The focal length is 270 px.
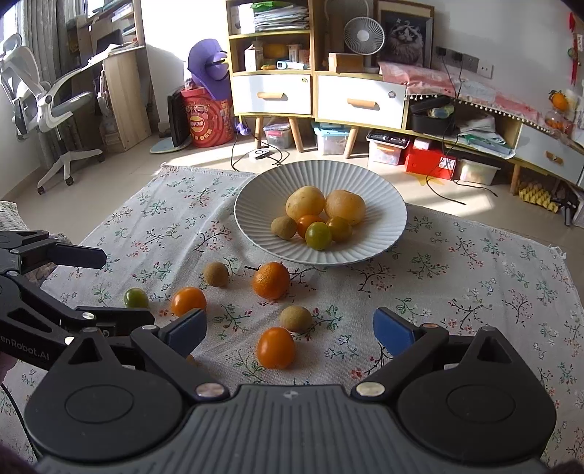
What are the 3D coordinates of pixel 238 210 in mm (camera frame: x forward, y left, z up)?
(317, 61, 44)

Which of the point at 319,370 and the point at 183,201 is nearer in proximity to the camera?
the point at 319,370

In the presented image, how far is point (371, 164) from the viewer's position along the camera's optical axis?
1146mm

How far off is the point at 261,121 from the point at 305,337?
118.7 centimetres

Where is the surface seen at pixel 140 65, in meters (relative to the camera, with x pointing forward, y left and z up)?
(1.334, 1.021, 1.244)

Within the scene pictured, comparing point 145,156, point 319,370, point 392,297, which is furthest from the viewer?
point 145,156

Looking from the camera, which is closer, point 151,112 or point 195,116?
point 195,116

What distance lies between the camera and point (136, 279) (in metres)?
0.29

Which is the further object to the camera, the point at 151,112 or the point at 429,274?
the point at 151,112

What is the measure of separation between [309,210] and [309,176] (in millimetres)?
94

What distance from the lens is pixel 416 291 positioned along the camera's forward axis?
26.6cm

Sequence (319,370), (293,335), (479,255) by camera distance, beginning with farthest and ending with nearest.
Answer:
1. (479,255)
2. (293,335)
3. (319,370)

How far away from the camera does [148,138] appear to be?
163.0 centimetres

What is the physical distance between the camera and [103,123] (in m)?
1.39

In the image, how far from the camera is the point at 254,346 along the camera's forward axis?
0.23 meters

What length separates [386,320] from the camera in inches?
4.41

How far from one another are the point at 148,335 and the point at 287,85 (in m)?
1.16

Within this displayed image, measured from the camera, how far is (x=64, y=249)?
0.17 meters

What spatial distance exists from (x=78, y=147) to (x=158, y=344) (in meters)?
2.28

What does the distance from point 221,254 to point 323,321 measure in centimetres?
14.3

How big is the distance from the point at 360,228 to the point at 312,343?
0.510 ft

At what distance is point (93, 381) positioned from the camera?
4.7 cm

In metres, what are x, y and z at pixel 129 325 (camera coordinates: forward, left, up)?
(0.135, 0.094, -0.046)
